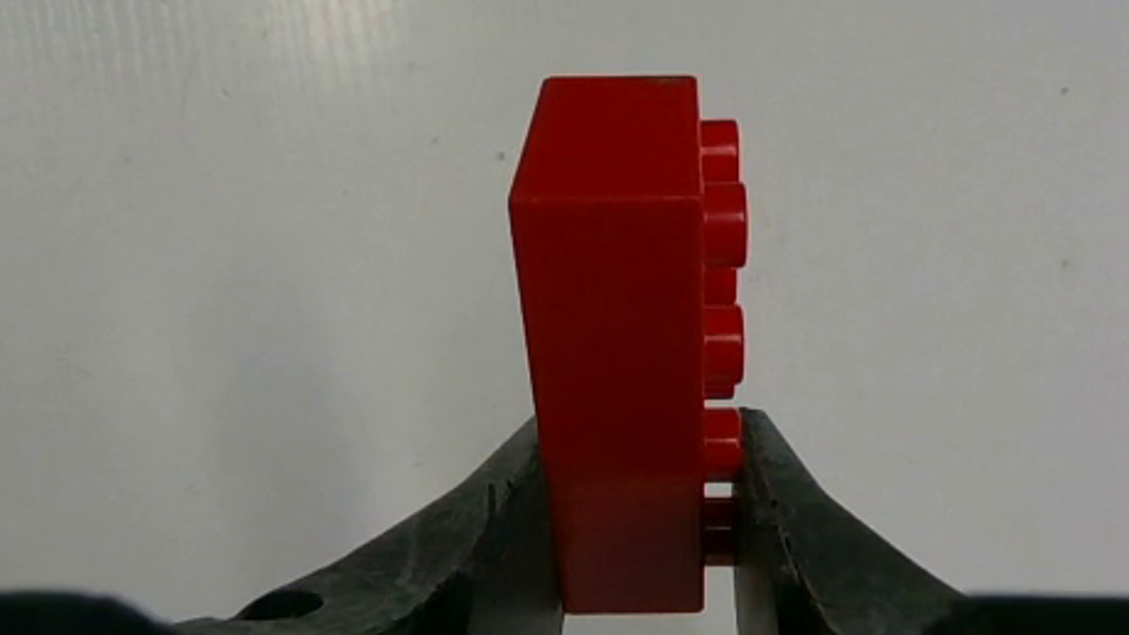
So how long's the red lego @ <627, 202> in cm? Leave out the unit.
6.9
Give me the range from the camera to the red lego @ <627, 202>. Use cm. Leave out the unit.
9.4
